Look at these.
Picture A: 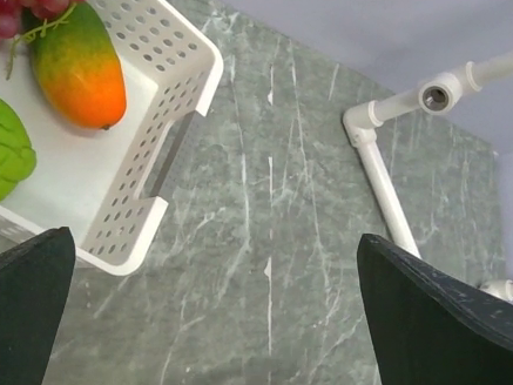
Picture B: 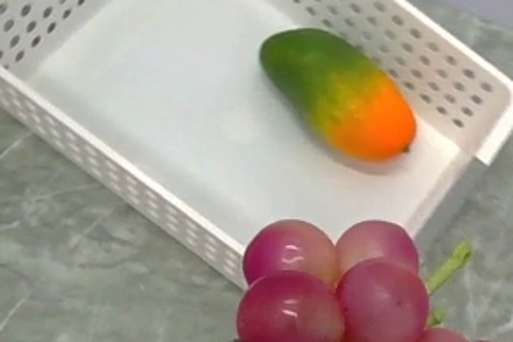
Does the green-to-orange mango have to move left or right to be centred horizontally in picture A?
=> Right
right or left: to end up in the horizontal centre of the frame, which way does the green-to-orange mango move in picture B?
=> Left
